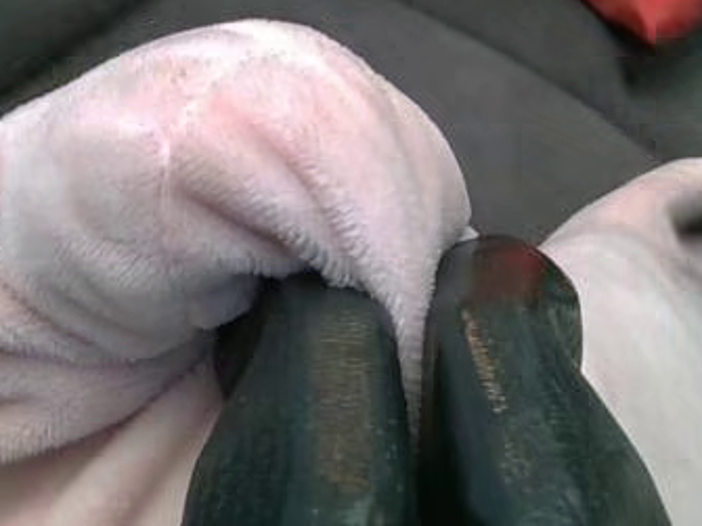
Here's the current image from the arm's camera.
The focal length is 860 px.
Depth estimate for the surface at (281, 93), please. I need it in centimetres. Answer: 8.0
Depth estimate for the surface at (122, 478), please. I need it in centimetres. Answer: 10.4
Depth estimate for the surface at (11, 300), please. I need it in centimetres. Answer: 9.3
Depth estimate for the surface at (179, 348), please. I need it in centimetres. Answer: 9.9
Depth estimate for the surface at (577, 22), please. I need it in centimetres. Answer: 67.8
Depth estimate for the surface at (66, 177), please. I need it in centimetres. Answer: 8.3
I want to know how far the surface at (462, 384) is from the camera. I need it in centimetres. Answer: 6.6
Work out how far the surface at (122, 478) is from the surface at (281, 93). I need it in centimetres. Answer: 5.3
